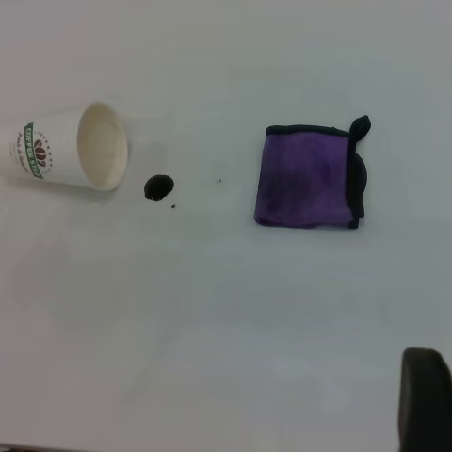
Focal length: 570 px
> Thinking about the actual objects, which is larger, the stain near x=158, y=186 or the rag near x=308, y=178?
rag
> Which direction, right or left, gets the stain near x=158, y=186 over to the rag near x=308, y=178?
right
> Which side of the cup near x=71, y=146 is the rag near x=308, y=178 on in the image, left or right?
right
